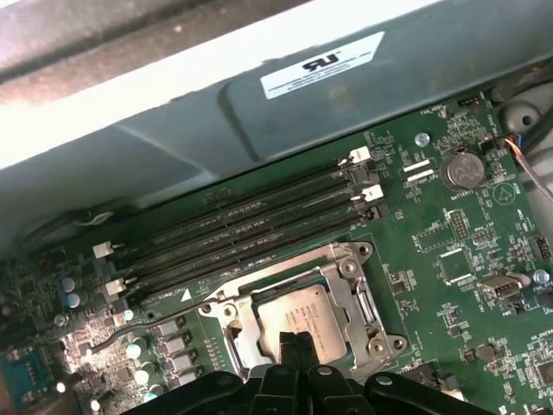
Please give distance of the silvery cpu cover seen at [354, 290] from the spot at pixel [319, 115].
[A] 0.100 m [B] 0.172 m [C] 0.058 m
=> A
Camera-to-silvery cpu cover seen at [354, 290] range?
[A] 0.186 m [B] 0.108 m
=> A
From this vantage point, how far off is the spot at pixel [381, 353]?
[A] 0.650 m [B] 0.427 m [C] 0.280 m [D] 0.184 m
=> D
